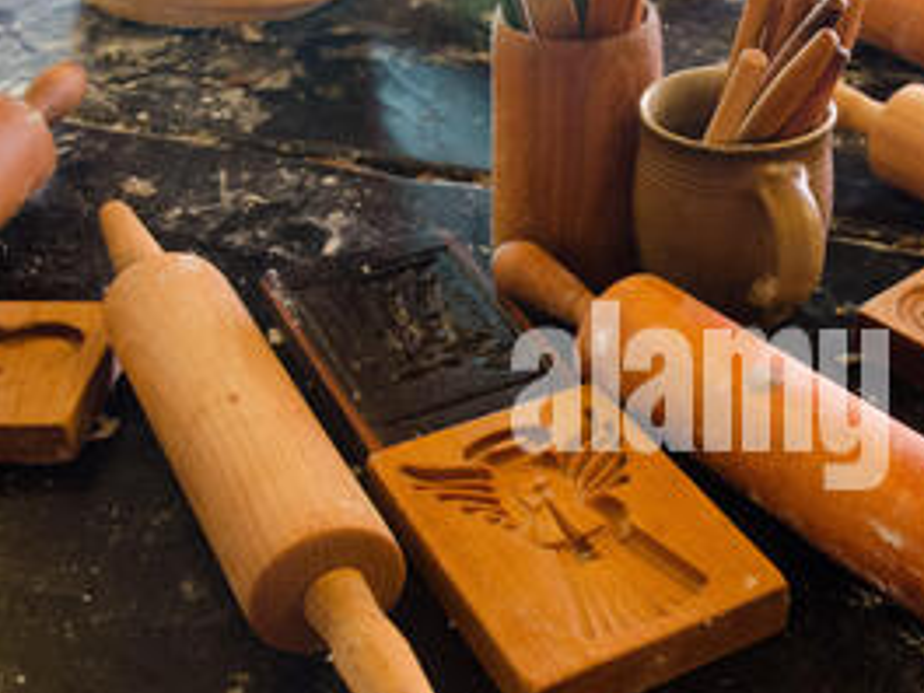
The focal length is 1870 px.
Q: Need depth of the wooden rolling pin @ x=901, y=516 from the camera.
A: 80.9 cm
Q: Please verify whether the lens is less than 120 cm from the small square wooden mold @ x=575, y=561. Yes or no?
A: yes
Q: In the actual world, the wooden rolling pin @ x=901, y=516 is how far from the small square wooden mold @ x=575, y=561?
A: 14.2 cm
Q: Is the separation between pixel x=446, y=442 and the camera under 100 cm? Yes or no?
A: yes
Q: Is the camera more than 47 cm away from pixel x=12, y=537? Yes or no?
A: yes
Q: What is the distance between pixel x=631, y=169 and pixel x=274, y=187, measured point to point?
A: 27.0 cm
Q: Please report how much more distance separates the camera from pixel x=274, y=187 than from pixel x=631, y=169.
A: 15.4 cm
